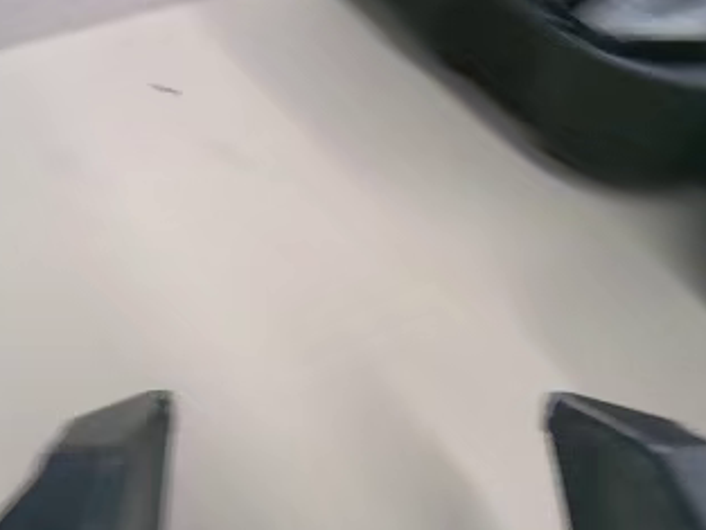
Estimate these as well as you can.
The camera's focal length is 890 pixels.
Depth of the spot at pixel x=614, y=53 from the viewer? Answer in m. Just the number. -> 0.183
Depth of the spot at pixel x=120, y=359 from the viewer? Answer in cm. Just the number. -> 14.3
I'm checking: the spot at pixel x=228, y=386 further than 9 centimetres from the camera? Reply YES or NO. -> YES
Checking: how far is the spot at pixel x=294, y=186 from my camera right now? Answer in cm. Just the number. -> 17.6
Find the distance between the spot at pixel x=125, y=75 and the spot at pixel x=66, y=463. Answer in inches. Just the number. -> 5.2
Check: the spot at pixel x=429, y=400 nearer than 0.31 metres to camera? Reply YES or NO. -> YES
